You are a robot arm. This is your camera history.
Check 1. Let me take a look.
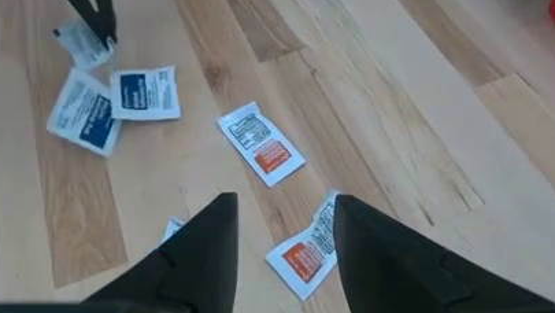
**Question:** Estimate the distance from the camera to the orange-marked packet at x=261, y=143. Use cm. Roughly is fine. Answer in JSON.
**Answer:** {"result_cm": 31}

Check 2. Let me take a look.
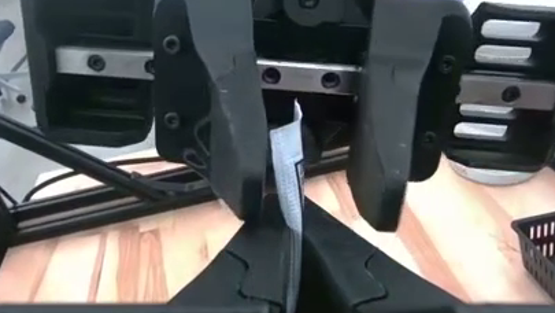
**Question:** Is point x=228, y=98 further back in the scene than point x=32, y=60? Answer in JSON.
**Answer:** {"result": false}

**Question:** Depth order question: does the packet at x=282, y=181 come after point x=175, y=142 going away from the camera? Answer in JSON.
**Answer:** {"result": false}

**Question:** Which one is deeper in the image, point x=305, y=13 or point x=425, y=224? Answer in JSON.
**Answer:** {"result": "point x=425, y=224"}

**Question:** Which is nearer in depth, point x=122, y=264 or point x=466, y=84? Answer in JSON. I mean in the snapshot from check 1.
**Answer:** {"result": "point x=122, y=264"}

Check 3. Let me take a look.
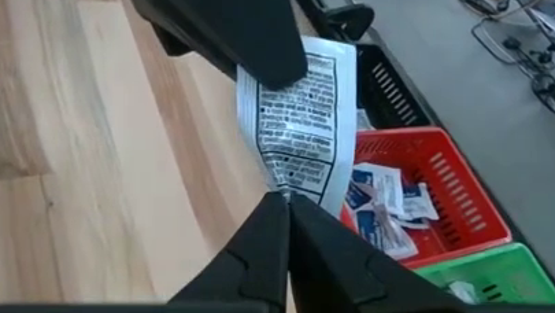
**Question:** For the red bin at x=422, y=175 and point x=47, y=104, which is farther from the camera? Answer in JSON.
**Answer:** {"result": "red bin at x=422, y=175"}

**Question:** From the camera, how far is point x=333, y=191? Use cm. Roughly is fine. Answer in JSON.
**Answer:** {"result_cm": 11}

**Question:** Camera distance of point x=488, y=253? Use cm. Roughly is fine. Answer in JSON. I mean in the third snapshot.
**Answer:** {"result_cm": 35}

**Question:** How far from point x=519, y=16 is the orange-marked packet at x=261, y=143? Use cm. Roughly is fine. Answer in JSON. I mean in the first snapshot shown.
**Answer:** {"result_cm": 24}

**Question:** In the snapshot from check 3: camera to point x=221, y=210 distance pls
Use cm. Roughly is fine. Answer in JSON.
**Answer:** {"result_cm": 34}

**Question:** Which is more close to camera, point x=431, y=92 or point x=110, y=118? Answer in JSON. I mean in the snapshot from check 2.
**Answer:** {"result": "point x=431, y=92"}

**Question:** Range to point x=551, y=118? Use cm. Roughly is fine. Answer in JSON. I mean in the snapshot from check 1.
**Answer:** {"result_cm": 32}

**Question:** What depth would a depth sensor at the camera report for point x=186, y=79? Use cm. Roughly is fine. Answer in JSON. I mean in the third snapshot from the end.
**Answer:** {"result_cm": 34}

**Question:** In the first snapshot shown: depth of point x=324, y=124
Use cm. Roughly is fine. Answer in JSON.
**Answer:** {"result_cm": 32}

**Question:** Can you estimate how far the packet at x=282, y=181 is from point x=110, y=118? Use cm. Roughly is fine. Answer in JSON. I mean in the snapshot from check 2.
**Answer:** {"result_cm": 10}

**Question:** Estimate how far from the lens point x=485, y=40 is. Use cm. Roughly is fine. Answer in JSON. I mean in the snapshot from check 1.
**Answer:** {"result_cm": 35}

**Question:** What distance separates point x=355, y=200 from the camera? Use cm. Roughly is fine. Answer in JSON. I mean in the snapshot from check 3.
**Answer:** {"result_cm": 37}

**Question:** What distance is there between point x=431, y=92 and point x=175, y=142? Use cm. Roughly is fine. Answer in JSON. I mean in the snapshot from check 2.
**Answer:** {"result_cm": 8}

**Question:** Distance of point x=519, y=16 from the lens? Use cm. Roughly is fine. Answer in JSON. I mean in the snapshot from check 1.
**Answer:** {"result_cm": 36}

